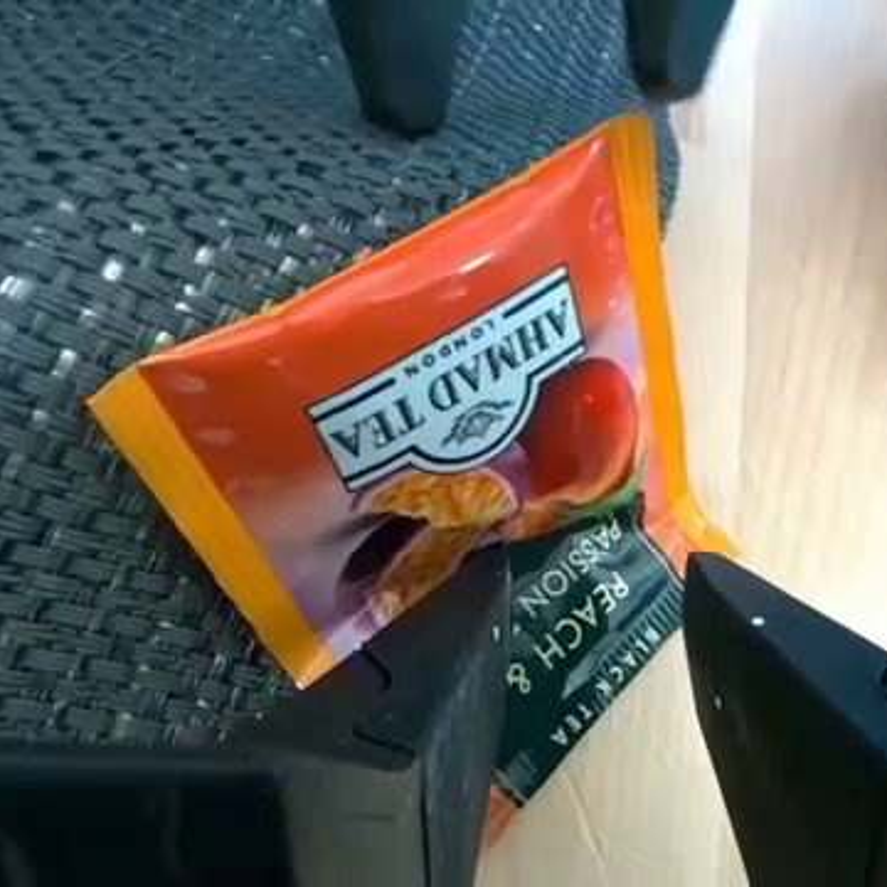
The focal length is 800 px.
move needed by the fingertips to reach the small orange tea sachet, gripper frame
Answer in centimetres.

left: 2; up: 3; back: 1

